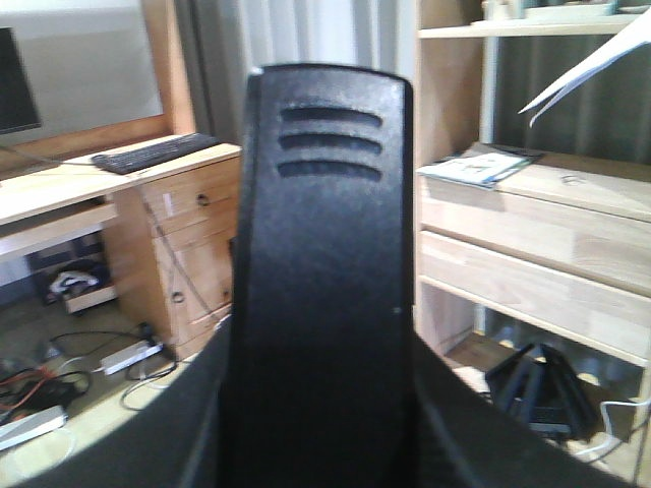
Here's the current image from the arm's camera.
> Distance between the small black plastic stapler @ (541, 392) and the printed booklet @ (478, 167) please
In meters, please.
0.62 meters
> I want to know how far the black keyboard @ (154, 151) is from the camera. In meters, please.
1.76 meters
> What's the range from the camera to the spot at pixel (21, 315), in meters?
2.29 meters
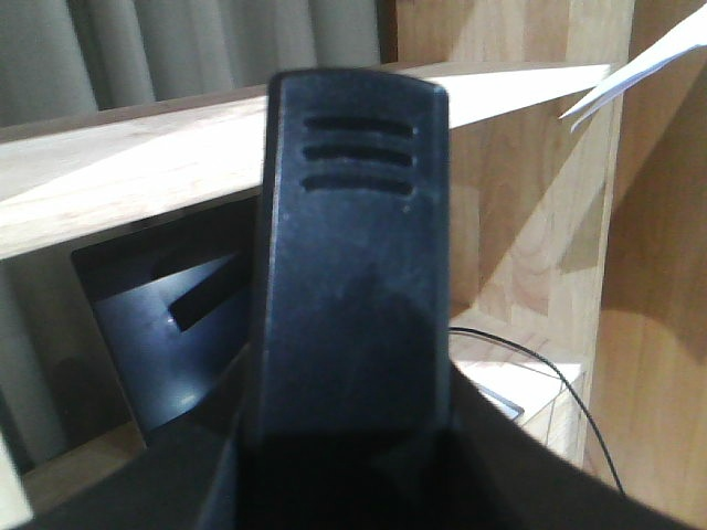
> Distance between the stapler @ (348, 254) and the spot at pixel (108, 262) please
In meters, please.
0.52 meters
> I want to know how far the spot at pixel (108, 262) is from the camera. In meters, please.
0.55 meters
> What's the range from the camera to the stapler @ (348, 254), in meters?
0.09 meters
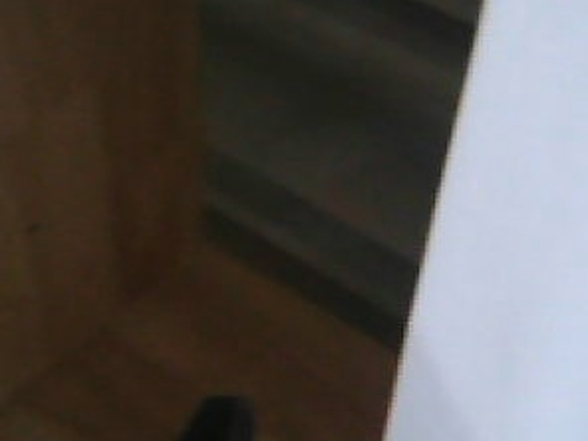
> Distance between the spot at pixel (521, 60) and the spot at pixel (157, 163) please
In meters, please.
0.55 meters
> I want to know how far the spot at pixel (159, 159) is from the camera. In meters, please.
0.61 meters
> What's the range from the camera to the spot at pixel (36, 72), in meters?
0.48 meters
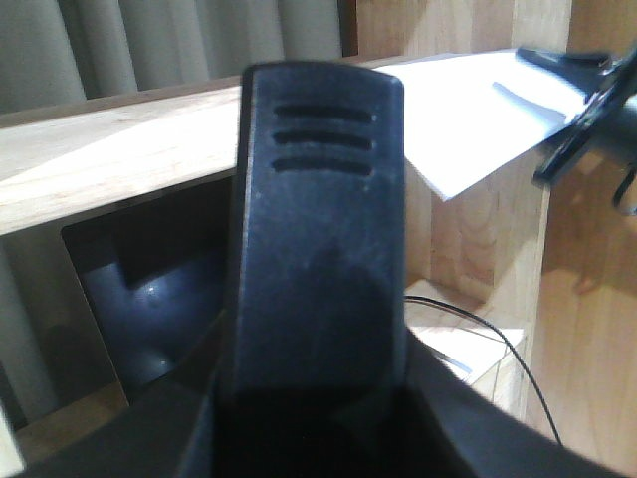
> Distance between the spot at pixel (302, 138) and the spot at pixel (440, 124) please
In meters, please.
0.31 meters
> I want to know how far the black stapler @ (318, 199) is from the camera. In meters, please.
0.09 meters
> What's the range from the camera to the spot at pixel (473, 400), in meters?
0.08 meters
